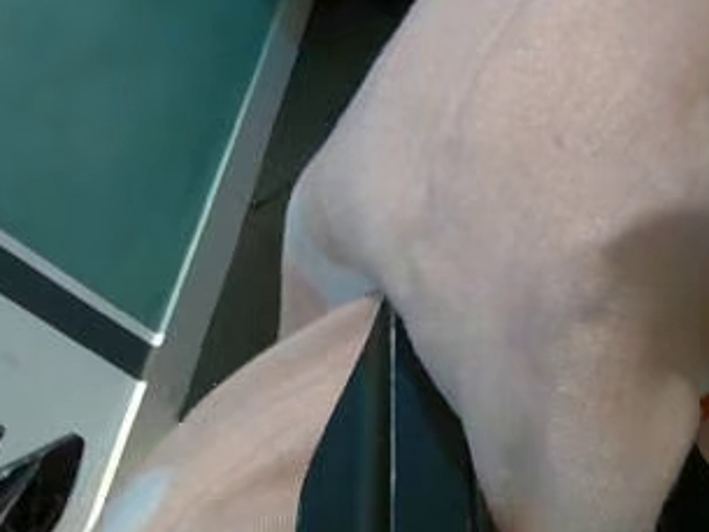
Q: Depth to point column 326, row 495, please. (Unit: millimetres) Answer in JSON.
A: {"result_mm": 72}
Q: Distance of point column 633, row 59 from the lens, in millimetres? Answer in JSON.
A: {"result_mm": 71}
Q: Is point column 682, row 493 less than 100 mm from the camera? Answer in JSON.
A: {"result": true}
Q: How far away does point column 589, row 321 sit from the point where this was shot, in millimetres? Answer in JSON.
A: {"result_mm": 66}
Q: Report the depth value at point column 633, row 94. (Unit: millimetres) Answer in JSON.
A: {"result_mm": 70}
